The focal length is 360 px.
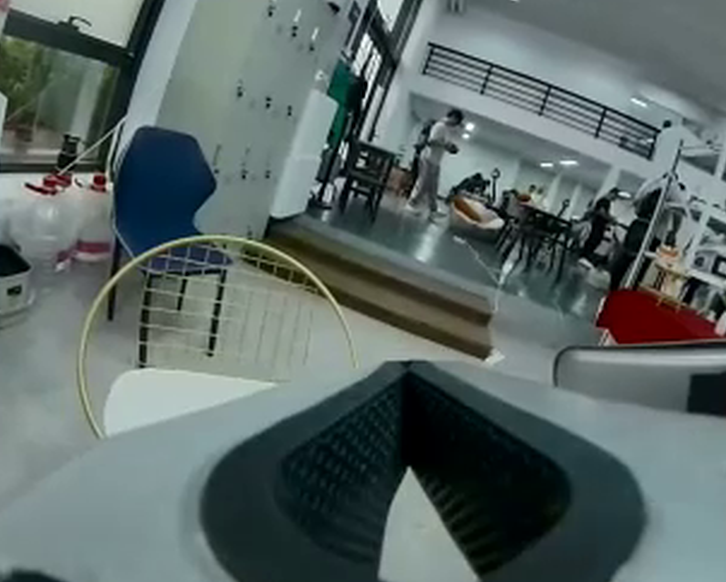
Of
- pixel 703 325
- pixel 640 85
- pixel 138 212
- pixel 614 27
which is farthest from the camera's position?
pixel 640 85

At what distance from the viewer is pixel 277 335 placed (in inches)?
72.70

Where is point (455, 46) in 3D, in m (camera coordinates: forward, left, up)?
(3.536, -1.080, 2.843)

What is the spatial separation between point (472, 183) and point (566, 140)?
48.08 inches

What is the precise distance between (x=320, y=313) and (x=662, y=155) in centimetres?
415.5

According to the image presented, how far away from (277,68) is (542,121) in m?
3.166

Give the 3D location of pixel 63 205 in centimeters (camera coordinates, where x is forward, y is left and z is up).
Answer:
(122.8, 120.5, 27.0)

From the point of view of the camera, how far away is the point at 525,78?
346.6cm

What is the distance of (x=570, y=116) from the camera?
3.412 meters

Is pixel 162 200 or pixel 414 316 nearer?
pixel 162 200

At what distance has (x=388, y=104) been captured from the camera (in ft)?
12.708

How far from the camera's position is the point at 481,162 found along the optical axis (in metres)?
3.924

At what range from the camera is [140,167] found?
4.087 feet

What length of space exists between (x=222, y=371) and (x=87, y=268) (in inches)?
30.25

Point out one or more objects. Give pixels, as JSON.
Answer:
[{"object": "chair", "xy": [219, 301]}]

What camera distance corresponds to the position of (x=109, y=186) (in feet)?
4.708

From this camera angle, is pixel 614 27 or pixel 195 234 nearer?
pixel 195 234

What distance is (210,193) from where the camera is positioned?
5.013 feet
